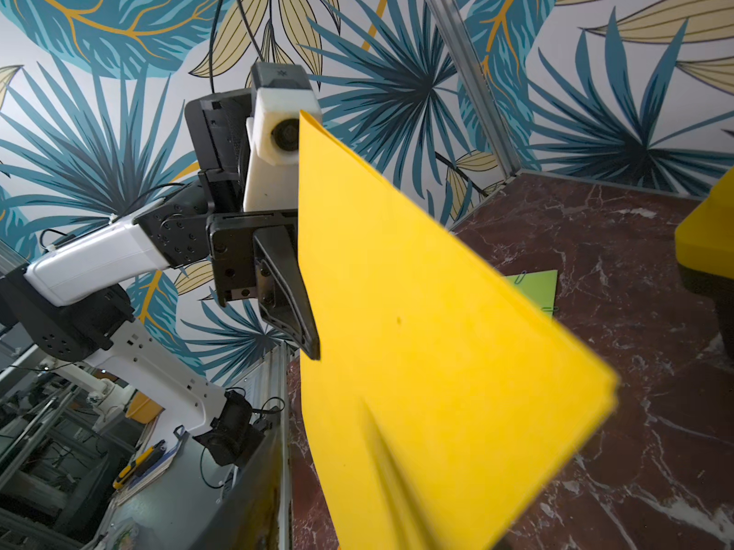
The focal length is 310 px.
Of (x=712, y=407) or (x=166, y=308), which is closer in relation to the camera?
(x=712, y=407)

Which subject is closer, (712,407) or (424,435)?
(424,435)

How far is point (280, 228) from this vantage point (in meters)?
0.19

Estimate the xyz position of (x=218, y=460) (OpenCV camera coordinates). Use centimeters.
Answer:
(-24.4, 28.2, 49.2)

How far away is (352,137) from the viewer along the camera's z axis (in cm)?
69.2

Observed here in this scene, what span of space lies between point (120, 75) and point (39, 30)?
0.13 metres

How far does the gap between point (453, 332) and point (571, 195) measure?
0.66 m

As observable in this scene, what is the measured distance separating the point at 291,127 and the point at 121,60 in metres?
0.63

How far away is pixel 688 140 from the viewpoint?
435 mm

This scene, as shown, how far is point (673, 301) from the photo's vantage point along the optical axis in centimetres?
37.8

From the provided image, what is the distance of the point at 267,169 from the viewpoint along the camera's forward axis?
182 mm

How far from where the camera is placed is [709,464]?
0.28 meters

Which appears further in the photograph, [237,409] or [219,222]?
[237,409]

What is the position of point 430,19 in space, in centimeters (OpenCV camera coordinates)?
(13.0, -49.5, 64.6)

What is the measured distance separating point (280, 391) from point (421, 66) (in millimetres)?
740

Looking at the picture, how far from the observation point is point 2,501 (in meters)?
1.56

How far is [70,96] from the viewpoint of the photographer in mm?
533
